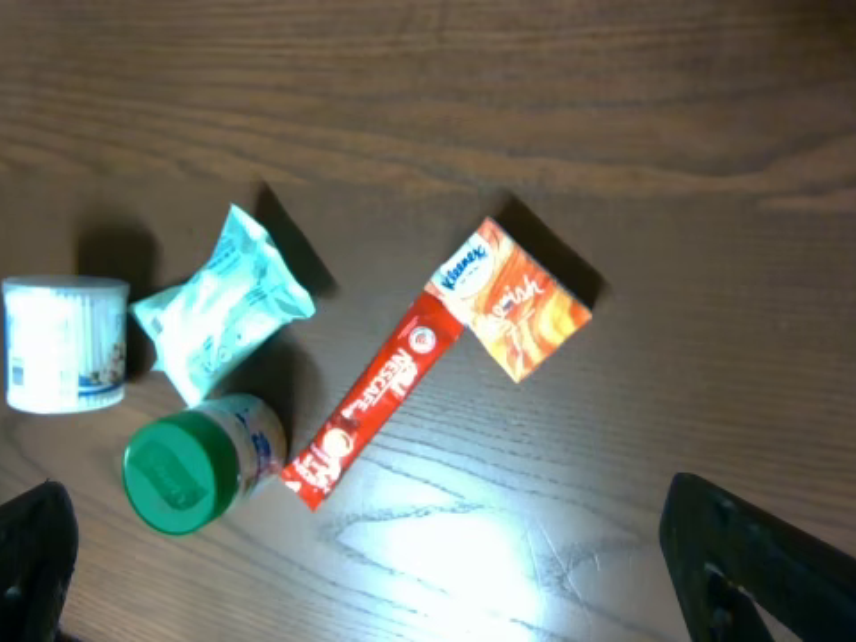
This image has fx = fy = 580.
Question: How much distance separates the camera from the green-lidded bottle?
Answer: 12.2 in.

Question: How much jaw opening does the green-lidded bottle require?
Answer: 2.3 in.

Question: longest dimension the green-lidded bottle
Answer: 3.8 in.

